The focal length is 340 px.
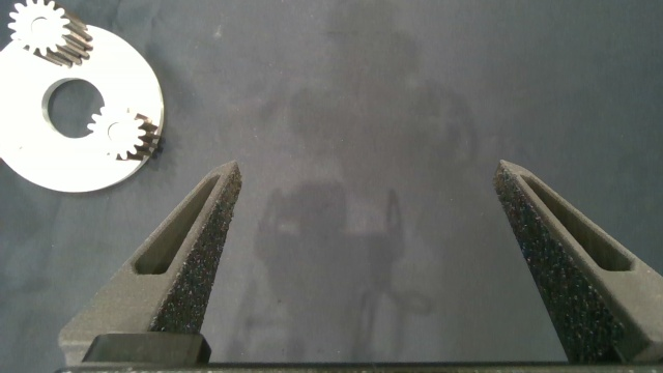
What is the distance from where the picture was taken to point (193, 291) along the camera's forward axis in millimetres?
85

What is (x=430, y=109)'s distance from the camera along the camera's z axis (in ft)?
0.993

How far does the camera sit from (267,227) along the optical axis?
29.4 cm

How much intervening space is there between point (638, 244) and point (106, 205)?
1.594 ft

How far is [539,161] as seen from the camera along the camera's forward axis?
0.310 m

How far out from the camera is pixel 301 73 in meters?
0.294

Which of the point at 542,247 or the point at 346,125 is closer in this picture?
the point at 542,247

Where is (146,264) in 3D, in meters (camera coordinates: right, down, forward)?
(-0.046, 0.019, 0.081)

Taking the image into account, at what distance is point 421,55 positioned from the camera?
0.989ft

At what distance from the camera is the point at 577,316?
80 millimetres

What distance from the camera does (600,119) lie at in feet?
1.030

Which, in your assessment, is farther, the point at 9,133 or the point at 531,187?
the point at 9,133

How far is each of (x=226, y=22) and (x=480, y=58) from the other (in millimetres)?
228

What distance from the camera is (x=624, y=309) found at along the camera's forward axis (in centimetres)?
6.7

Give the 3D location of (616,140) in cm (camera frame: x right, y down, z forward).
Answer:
(26.5, -4.4, 31.5)

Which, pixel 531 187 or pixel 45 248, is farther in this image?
pixel 45 248

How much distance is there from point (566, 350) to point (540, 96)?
28.7 centimetres

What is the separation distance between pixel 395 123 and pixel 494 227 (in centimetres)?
13.2

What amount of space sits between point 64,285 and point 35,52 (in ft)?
0.614

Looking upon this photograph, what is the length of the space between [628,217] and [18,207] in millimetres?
544

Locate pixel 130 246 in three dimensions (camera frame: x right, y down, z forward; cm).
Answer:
(-17.6, 5.0, 28.6)
